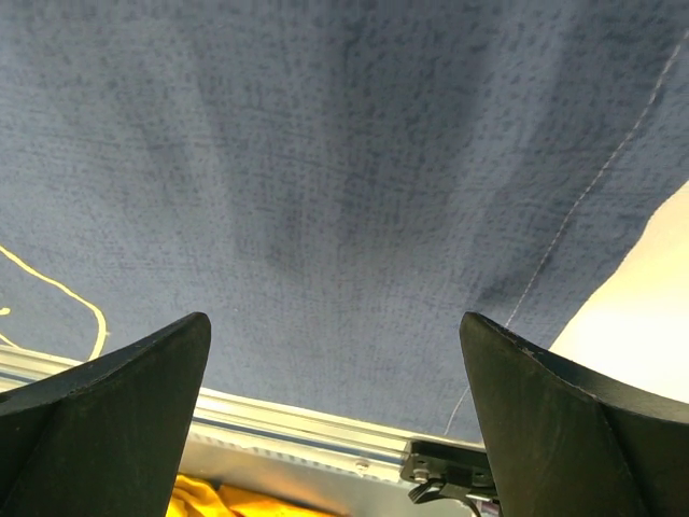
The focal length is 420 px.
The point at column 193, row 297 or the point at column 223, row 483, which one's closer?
Should be the point at column 193, row 297.

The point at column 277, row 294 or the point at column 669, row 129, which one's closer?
Should be the point at column 669, row 129.

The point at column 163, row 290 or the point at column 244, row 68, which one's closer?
Should be the point at column 244, row 68.

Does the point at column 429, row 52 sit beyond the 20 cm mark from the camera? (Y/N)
N

